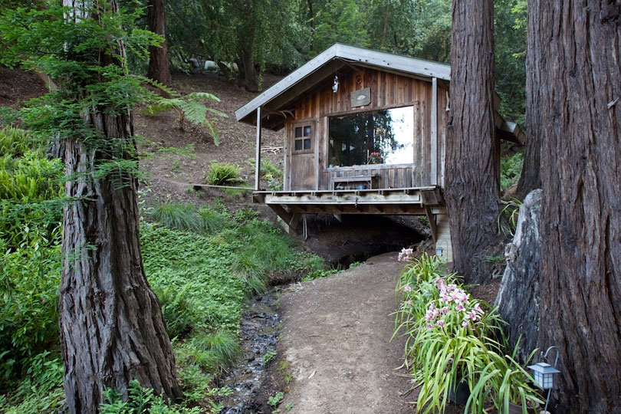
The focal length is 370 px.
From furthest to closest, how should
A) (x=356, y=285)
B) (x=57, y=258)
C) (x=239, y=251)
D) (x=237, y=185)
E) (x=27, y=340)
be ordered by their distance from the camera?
(x=237, y=185), (x=239, y=251), (x=356, y=285), (x=27, y=340), (x=57, y=258)

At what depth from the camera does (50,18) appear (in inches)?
97.2

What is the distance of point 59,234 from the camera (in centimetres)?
489

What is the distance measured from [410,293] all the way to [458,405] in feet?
4.61

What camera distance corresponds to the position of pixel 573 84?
7.52ft

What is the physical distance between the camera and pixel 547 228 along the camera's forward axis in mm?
2445

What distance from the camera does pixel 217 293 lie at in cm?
542

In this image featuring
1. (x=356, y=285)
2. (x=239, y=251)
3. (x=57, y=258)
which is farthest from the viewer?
(x=239, y=251)

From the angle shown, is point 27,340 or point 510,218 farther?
point 510,218

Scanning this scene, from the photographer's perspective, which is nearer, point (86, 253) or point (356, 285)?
point (86, 253)

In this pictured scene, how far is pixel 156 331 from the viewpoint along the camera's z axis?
287cm

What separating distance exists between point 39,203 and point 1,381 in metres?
2.03

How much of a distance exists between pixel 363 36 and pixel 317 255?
13.1 m

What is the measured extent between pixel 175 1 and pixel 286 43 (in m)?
4.90

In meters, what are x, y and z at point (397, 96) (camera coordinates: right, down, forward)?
(1.85, -2.34, 7.86)

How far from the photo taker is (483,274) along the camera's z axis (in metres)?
4.24

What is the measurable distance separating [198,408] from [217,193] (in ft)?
24.2

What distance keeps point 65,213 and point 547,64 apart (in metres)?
3.52

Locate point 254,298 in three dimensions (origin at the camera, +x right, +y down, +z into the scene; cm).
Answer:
(-94, 153, 618)

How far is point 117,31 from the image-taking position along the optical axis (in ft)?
7.60

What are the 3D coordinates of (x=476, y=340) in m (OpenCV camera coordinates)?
(1.19, 0.96, 2.65)

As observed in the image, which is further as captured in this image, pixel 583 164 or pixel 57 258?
pixel 57 258

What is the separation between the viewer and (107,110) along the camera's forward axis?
8.25 ft
